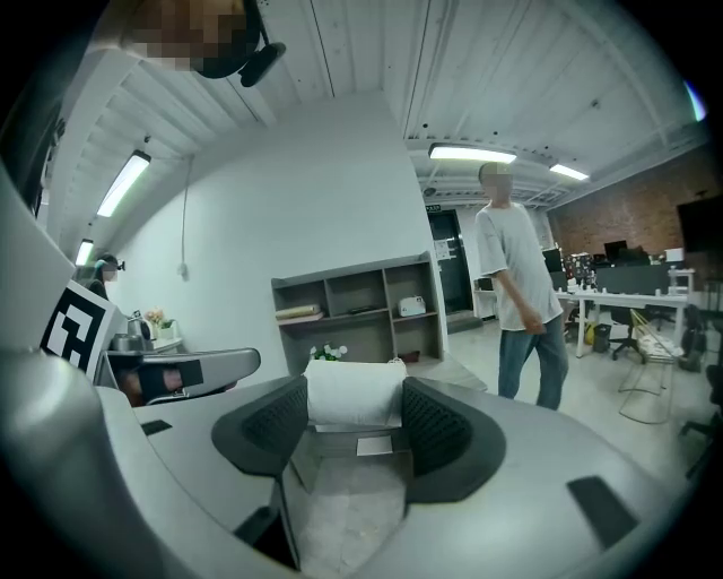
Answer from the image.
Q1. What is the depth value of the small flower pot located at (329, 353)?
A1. 0.9 meters

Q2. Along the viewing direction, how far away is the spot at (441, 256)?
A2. 3.5 meters

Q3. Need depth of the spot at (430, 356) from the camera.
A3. 0.9 meters

